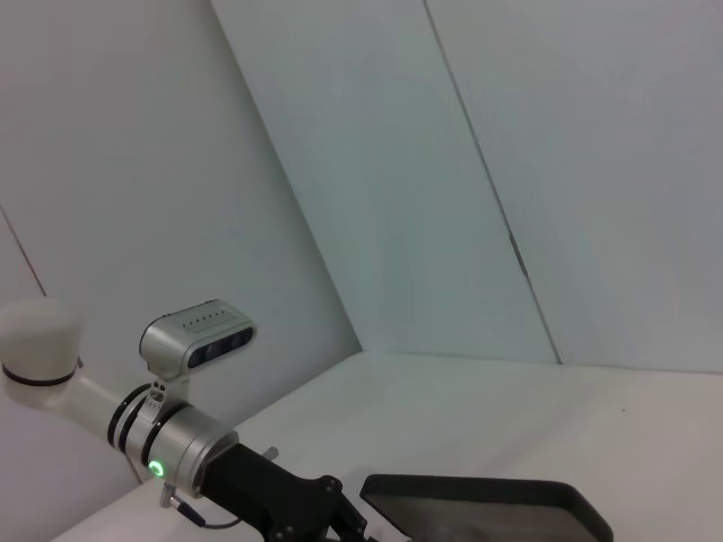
**Question:** Looking at this photo, what's the depth of the spot at pixel (x=545, y=297)? Use a full sentence.
**Answer:** The camera's distance to the spot at pixel (x=545, y=297) comes out to 720 mm.

**Question:** quick q: the spot at pixel (x=610, y=75) under 400 mm from the cam? Return a boolean.
**Answer:** False

**Question:** If I'm looking through this camera, how far away is the spot at pixel (x=479, y=378)? Use a full sentence.
**Answer:** The estimated depth of the spot at pixel (x=479, y=378) from the camera is 804 mm.

**Question:** Depth estimate for the spot at pixel (x=244, y=139), please. Use a full sentence.
**Answer:** From the viewpoint of this photo, the spot at pixel (x=244, y=139) is 1010 mm away.

